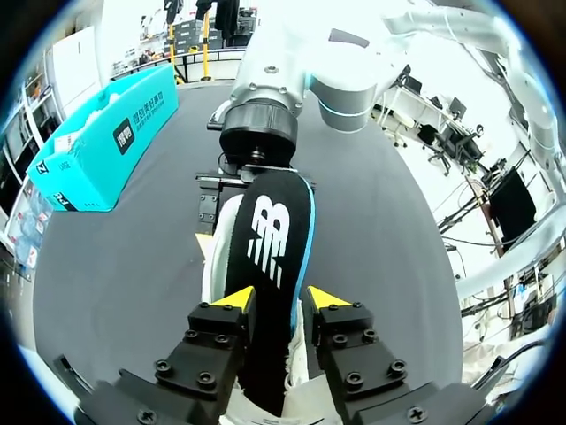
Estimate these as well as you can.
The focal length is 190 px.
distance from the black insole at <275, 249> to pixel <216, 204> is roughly 5 in
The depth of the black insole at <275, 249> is 4 in.
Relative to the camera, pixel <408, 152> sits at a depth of 81 in.
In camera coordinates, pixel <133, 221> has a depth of 9 in.
